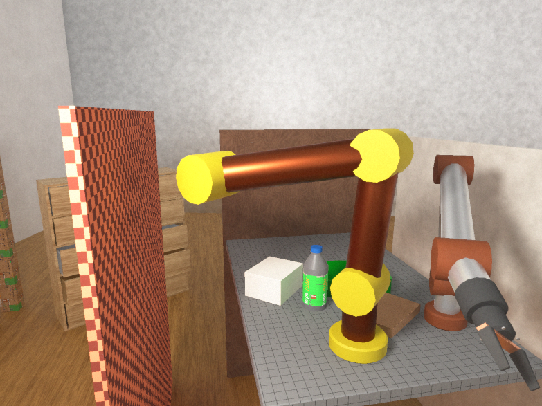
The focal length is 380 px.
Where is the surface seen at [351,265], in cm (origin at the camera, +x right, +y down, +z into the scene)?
(16.6, 12.9, 77.9)

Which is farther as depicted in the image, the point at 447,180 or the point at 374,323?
the point at 447,180

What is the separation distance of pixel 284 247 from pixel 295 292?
0.381 meters

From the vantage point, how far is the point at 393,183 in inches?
28.34

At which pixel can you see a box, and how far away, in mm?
[273, 280], 1020 mm

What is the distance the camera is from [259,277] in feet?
3.421

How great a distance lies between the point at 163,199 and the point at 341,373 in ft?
5.913

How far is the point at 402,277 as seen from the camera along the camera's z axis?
1209 mm

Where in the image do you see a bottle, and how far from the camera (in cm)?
(315,281), 97.7 cm

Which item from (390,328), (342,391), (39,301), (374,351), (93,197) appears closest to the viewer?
(93,197)

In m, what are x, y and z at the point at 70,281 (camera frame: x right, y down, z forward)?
(-1.054, 0.414, 1.972)

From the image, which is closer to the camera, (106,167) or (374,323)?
(106,167)

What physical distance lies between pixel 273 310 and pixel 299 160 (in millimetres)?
467

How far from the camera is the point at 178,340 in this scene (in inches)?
78.43

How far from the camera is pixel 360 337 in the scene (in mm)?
799

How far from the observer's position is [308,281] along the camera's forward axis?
3.233ft

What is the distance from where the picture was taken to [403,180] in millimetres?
1619

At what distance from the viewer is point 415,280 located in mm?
1184

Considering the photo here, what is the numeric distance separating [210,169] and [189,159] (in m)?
0.054
